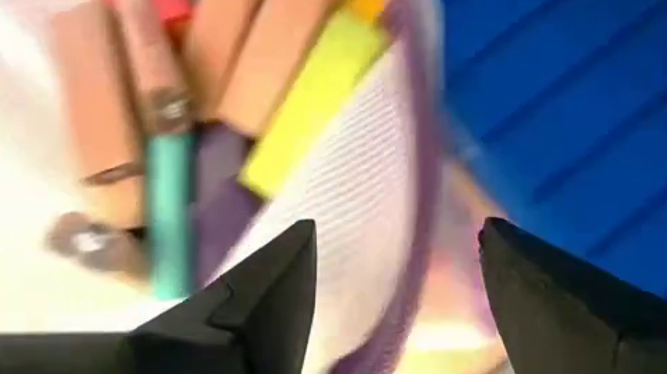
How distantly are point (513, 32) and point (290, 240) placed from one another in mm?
167

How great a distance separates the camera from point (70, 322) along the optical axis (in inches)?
9.77

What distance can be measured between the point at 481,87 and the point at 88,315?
0.229 meters

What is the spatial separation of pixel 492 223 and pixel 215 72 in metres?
0.145

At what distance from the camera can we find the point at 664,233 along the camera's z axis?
185 mm

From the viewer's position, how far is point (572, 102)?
19.6 cm

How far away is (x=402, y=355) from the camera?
217 mm

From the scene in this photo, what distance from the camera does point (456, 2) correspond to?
211 millimetres

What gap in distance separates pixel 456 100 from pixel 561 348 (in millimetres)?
150

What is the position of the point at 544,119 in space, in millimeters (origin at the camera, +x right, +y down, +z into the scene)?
(95, -30, 198)

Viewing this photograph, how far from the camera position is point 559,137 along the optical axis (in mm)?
196

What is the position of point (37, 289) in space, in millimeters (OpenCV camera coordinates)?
(-159, 55, 255)

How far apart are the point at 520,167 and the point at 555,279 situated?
0.136 meters

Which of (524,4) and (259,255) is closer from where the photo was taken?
(259,255)

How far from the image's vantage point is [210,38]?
200mm

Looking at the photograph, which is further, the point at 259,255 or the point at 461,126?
the point at 461,126

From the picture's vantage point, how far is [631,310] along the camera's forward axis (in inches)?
2.42

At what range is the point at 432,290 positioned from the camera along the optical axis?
217 millimetres

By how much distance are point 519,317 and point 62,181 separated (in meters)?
0.254

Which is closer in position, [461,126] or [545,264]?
[545,264]

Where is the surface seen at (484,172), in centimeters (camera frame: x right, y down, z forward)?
(6.9, -0.6, 20.2)
